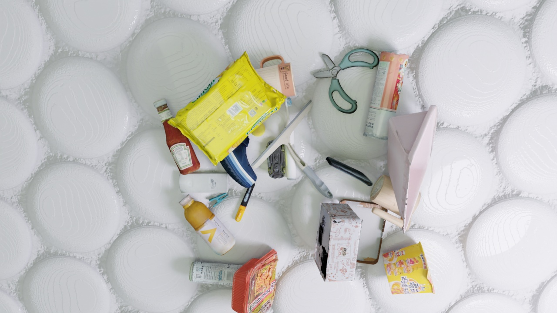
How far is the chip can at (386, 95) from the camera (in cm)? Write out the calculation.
Edge pixels: (395, 53), (377, 138)
Actual size parallel to the image plane ≈ 22.0 cm
Size in pixels = √((395 - 377)² + (138 - 53)²) = 87 px
Focal length ≈ 400 px
Distance = focal length · actual size / size in pixels = 400 · 22.0 / 87 = 101.1 cm
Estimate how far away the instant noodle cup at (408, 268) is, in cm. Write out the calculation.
Edge pixels: (418, 242), (432, 293)
Actual size parallel to the image plane ≈ 14.2 cm
Size in pixels = √((432 - 418)² + (293 - 242)²) = 53 px
Distance = focal length · actual size / size in pixels = 400 · 14.2 / 53 = 107.2 cm
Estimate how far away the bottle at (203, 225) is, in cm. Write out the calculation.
Edge pixels: (182, 198), (230, 250)
Actual size parallel to the image plane ≈ 19.3 cm
Size in pixels = √((230 - 182)² + (250 - 198)²) = 71 px
Distance = focal length · actual size / size in pixels = 400 · 19.3 / 71 = 108.7 cm
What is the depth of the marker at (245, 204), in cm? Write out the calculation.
Edge pixels: (253, 183), (237, 221)
Actual size parallel to the image plane ≈ 11.5 cm
Size in pixels = √((253 - 237)² + (221 - 183)²) = 41 px
Distance = focal length · actual size / size in pixels = 400 · 11.5 / 41 = 112.2 cm
